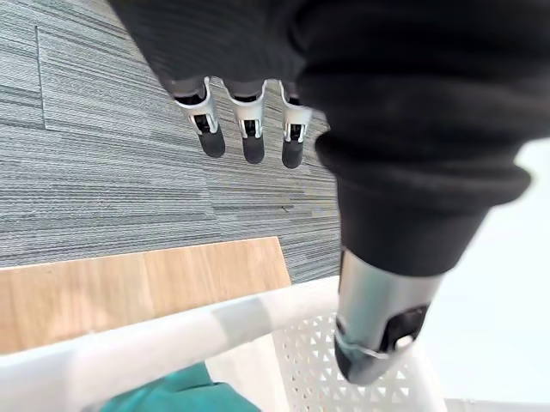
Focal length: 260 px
1. The point at (119, 330) closer than 8cm to the lens?
No
2. What's the depth to the point at (127, 231)?
61.3cm
3. I'd like the distance from the camera to the point at (285, 221).
101.3cm
4. which is deeper the point at (374, 305) or the point at (38, 355)
The point at (38, 355)
5. Please give distance of the point at (214, 210) from the point at (38, 355).
69.0cm
6. Say the depth of the point at (214, 210).
80.1cm
7. If I'm looking through this camera, how far away is the point at (156, 81)?
82.6cm
